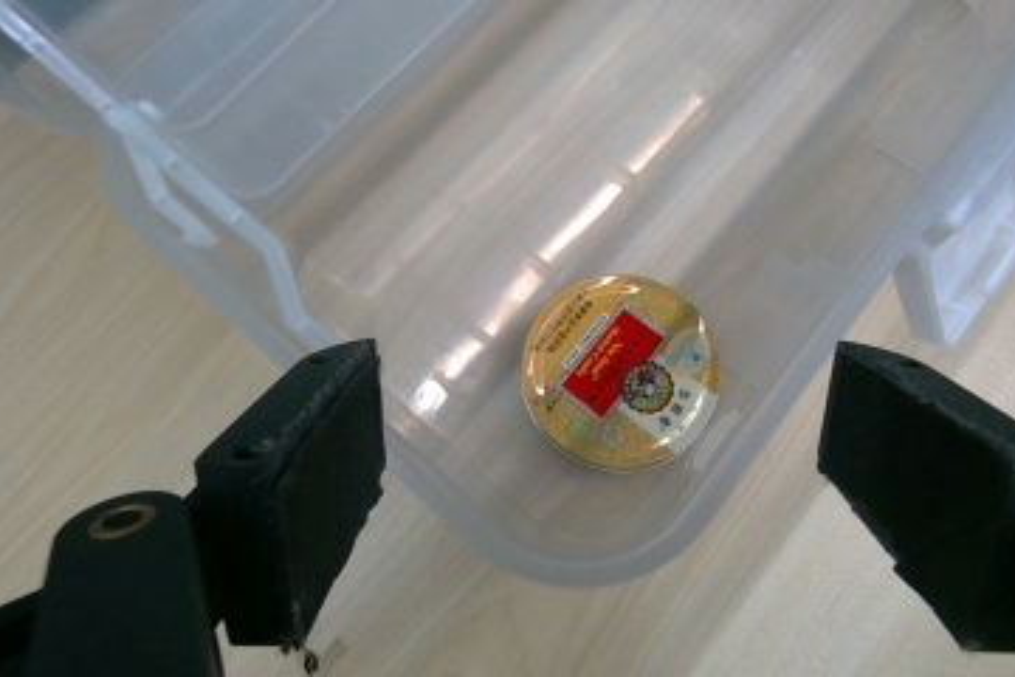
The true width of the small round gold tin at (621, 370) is 2.7 inches.
